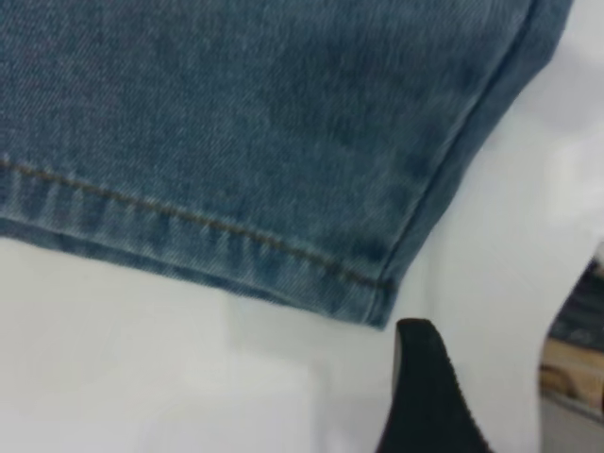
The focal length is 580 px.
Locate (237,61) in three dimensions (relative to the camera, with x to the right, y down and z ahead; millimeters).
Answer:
(-20, -49, 166)

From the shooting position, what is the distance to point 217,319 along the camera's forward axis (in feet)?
0.65

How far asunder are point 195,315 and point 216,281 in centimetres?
1.5

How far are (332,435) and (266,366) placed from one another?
36 millimetres

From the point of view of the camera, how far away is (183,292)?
19.4 cm

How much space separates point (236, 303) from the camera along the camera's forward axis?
19.5cm

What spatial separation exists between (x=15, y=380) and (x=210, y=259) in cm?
8.4

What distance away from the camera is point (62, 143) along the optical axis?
180mm

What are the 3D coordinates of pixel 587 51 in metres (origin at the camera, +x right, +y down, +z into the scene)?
(0.082, -0.054, 0.172)

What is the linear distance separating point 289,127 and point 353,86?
0.02m

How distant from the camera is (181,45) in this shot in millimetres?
165

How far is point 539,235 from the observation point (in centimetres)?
18.7

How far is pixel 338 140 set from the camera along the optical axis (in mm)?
175

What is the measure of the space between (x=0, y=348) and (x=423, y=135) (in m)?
0.16

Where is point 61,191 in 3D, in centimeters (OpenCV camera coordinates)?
(-7.7, -1.3, 18.3)

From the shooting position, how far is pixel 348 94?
0.17 m

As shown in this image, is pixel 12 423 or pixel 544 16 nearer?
pixel 544 16

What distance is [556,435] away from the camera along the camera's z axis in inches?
8.25

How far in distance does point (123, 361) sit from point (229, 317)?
0.134 feet
